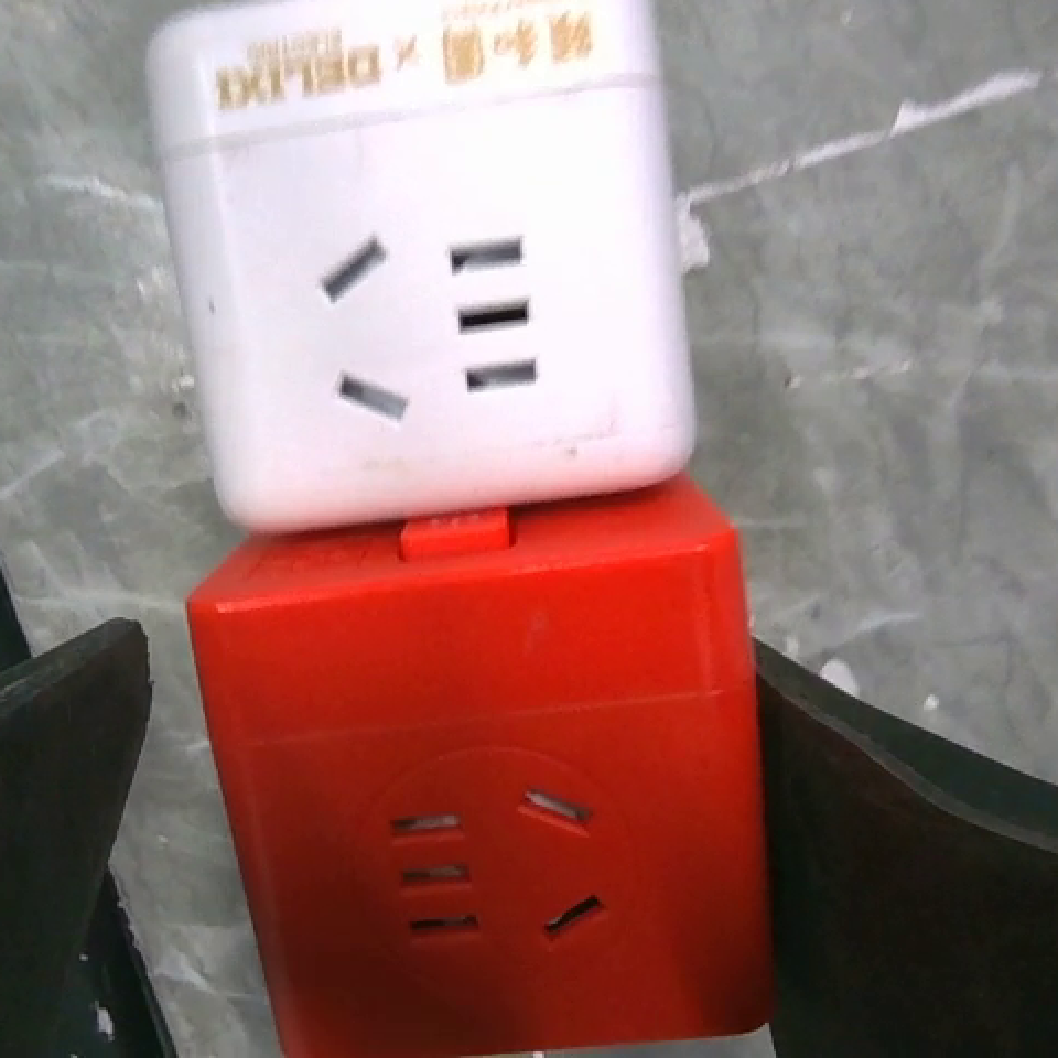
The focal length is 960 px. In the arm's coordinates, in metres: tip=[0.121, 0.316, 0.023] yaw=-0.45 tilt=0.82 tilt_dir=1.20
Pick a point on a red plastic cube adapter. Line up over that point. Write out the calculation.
Red plastic cube adapter: at (472, 772)
Where the gripper would land: (419, 644)
Gap right in the image ≈ 0.012 m
Gap up in the image ≈ -0.004 m
Image right, in the arm's axes = (cos(yaw), sin(yaw)) = (cos(-0.45), sin(-0.45)) = (0.900, -0.435)
Image up, in the arm's axes = (-sin(yaw), cos(yaw)) = (0.435, 0.900)
Move = gap right × image right + gap up × image up = 0.012 × (0.900, -0.435) + (-0.004) × (0.435, 0.900) = (0.009, -0.009) m
New position = tip + move = (0.121, 0.316) + (0.009, -0.009) = (0.130, 0.307) m
Length of the move = √(0.009² + (-0.009)²) = 0.013 m
Lined up before the move (within 0.02 m)? 0.013 < 0.02, so yes
